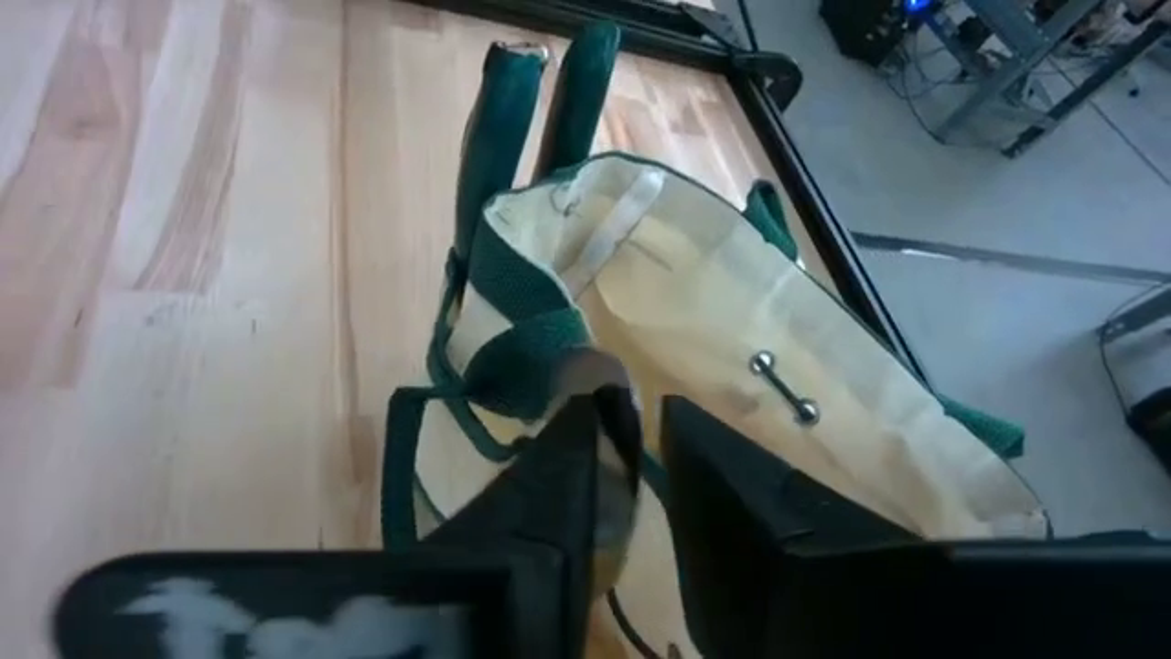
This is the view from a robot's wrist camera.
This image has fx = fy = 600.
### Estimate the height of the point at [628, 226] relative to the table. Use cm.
11.5

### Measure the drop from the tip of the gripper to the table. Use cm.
16.9

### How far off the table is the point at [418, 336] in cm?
0.0

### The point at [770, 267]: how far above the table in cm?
13.3

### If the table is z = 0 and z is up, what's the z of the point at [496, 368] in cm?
13.1

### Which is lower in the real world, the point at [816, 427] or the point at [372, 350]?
point at [372, 350]

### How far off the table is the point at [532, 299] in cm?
14.1

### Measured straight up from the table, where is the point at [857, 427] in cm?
12.4

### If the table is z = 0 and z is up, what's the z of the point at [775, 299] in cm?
12.8

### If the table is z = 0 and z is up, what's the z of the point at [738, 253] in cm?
12.9

